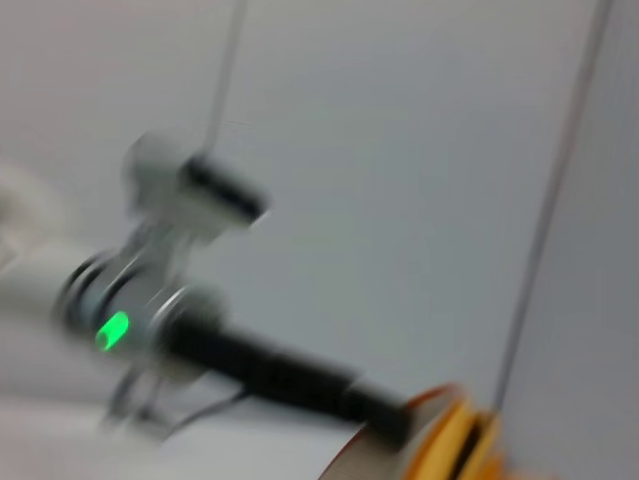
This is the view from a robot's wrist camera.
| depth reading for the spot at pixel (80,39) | 51 cm |
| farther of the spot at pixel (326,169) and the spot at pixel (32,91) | the spot at pixel (326,169) |
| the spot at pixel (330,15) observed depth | 57 cm |
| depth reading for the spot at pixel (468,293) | 67 cm |
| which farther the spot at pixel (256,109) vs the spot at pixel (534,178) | the spot at pixel (534,178) |
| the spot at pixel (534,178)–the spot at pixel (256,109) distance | 27 cm |
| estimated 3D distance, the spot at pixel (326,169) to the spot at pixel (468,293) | 18 cm |
